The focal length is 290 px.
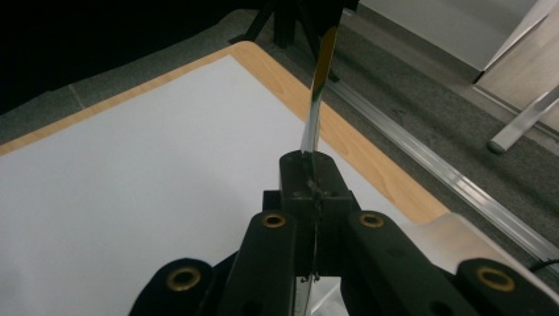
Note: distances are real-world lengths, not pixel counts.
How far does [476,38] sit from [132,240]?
1571 mm

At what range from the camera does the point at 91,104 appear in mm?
1272

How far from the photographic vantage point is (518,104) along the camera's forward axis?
4.314ft

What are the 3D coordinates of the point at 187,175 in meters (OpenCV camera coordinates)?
(-0.109, 0.022, 0.342)

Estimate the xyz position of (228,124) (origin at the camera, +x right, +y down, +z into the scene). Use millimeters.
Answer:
(-68, -45, 387)

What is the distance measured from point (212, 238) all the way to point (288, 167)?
22.6cm

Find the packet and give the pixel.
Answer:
(319, 79)

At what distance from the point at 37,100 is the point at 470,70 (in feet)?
6.610

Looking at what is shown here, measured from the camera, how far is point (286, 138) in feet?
1.241

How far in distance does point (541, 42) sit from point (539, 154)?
0.827 m

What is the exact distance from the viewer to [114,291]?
271 millimetres

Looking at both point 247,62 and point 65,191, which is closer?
point 65,191

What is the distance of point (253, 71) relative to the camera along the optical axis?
47.3 centimetres

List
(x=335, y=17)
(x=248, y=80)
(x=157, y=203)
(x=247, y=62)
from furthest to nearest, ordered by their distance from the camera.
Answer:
1. (x=335, y=17)
2. (x=247, y=62)
3. (x=248, y=80)
4. (x=157, y=203)

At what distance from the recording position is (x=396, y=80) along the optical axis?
4.559 ft

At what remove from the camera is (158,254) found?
0.955 ft

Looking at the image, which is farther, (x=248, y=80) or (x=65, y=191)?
(x=248, y=80)

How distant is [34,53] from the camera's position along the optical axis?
1071mm
